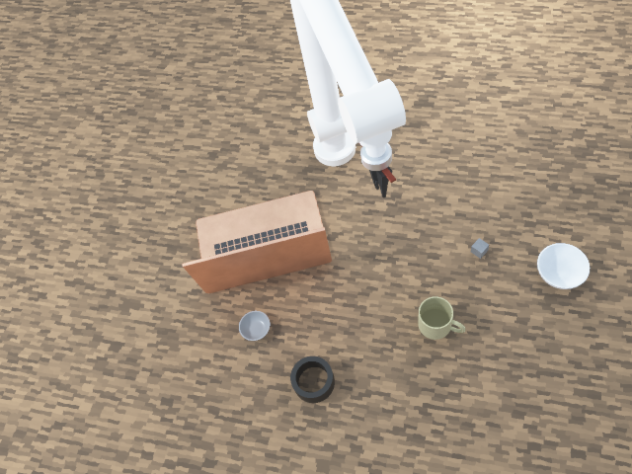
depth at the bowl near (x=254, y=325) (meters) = 1.64
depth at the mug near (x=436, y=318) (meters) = 1.58
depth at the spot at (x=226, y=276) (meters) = 1.61
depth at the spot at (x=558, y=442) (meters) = 1.41
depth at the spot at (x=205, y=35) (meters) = 2.18
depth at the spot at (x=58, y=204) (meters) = 1.91
